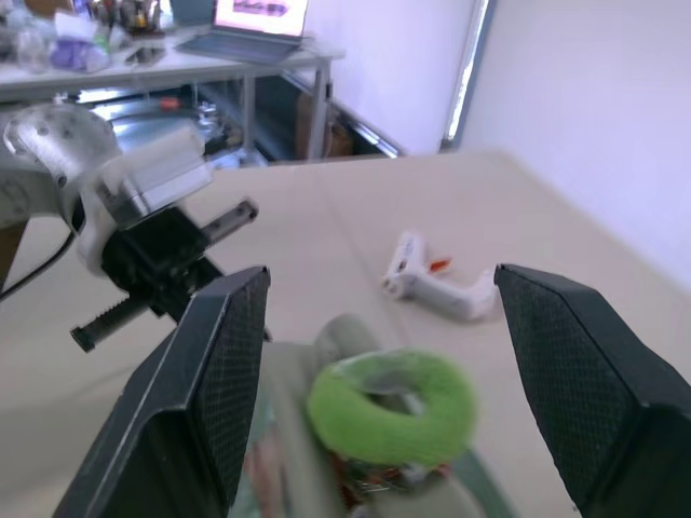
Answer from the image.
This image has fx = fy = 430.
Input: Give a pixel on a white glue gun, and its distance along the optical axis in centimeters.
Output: column 437, row 283, 48.5 cm
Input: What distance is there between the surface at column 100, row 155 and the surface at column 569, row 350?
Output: Around 25.4 cm
